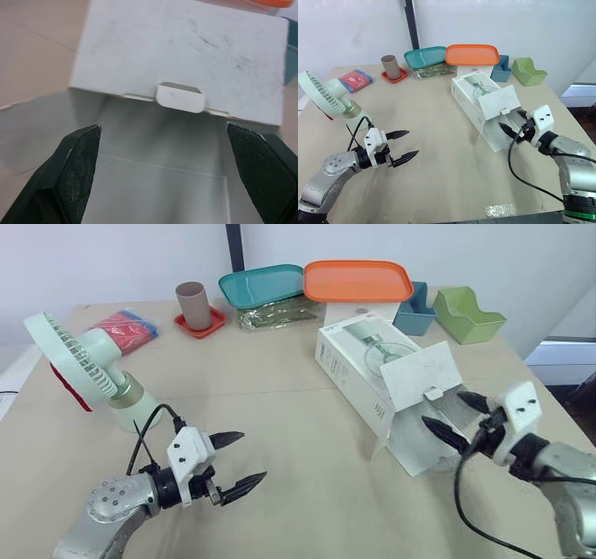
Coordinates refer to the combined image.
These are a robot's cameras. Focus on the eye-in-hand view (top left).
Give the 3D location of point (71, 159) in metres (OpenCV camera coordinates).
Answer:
(-0.027, 0.015, 0.064)

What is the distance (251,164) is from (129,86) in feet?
0.28

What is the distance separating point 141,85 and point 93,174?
0.213ft

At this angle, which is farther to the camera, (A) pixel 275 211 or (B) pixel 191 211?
(B) pixel 191 211

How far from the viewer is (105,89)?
0.405 feet

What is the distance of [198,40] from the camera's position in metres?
0.13

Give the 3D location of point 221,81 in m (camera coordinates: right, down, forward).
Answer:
(0.050, -0.023, 0.128)

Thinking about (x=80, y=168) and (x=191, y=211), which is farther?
(x=191, y=211)

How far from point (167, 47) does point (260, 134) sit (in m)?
0.09

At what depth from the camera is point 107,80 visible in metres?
0.12

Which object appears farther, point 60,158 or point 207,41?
point 207,41

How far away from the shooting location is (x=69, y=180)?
0.06m

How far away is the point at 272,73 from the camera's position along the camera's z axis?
130 mm

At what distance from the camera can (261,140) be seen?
70mm

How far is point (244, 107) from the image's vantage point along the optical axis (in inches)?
4.93

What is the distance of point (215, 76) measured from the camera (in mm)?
129

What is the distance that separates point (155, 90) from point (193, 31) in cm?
5.2
